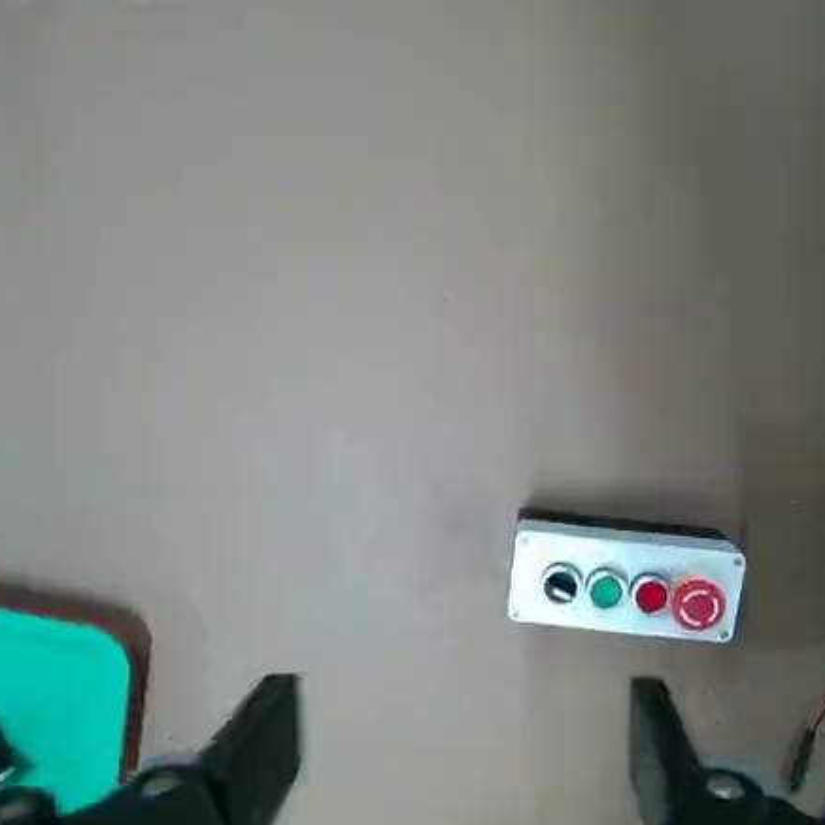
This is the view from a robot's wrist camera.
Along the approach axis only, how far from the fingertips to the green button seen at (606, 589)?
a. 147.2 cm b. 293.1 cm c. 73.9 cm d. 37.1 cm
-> d. 37.1 cm
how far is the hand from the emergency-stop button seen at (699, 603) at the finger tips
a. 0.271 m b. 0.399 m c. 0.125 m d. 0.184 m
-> b. 0.399 m
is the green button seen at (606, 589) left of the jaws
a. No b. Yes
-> a. No
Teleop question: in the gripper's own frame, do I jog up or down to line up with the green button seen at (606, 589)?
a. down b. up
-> a. down
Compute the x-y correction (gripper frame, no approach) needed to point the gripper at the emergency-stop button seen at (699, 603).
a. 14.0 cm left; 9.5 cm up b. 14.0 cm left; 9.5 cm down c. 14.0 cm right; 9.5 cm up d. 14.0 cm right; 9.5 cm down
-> d. 14.0 cm right; 9.5 cm down
